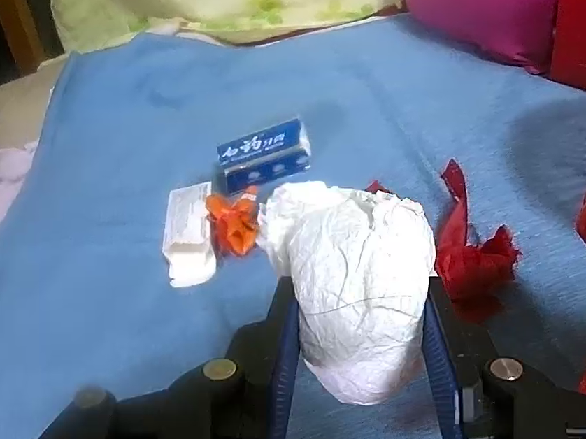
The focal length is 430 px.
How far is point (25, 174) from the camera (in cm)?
53.5
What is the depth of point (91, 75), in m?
0.623
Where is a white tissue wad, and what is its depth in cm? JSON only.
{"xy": [356, 256], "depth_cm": 10.8}
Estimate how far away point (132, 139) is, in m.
0.540
